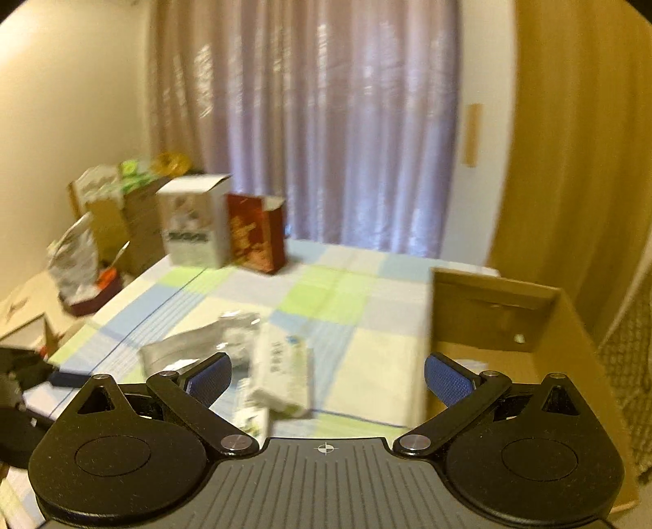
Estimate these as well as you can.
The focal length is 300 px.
Prompt: Which is farther away in this picture, the spot at pixel (x=513, y=94) or the spot at pixel (x=375, y=116)? Answer in a sentence.
Response: In terms of distance to the camera, between the spot at pixel (x=513, y=94) and the spot at pixel (x=375, y=116) the larger belongs to the spot at pixel (x=375, y=116).

Prompt: I need the actual distance from the spot at pixel (x=539, y=408) to the spot at pixel (x=371, y=229), not the on-screen one. Answer in a sentence.
Response: The 3D distance between the spot at pixel (x=539, y=408) and the spot at pixel (x=371, y=229) comes to 62.1 inches.

Prompt: Find out if the spot at pixel (x=454, y=250) is farther than 33 inches from the camera
(yes/no)
Response: Yes.

Prompt: Distance of the spot at pixel (x=539, y=408) from camera < 1 inch? (yes/no)
Response: No.

Prompt: Where along the depth axis is the spot at pixel (x=493, y=300), counting from the camera? Answer in a sentence.
Response: Judging by eye, the spot at pixel (x=493, y=300) is 15.2 inches from the camera.

Prompt: How far off is the spot at pixel (x=501, y=206) from whoever took this picture? Answer in a sentence.
Response: In camera coordinates, the spot at pixel (x=501, y=206) has a depth of 22.8 inches.

Prompt: Tell me the distance from the camera to the spot at pixel (x=371, y=229). Answer in a sentence.
Response: Relative to the camera, the spot at pixel (x=371, y=229) sits at a depth of 62.8 inches.

